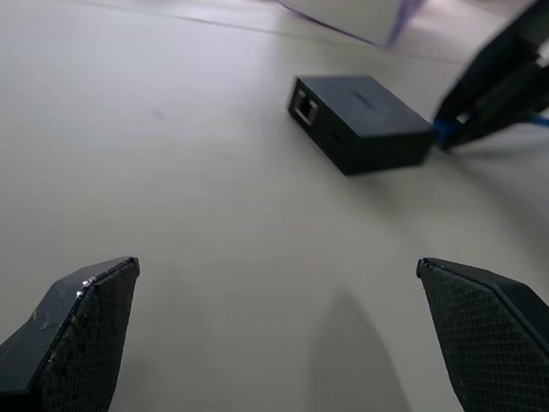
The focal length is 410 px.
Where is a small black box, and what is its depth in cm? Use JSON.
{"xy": [358, 122], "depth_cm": 17.5}
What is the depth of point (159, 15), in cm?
25.9
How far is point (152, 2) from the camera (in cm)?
27.0
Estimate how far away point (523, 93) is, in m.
0.176
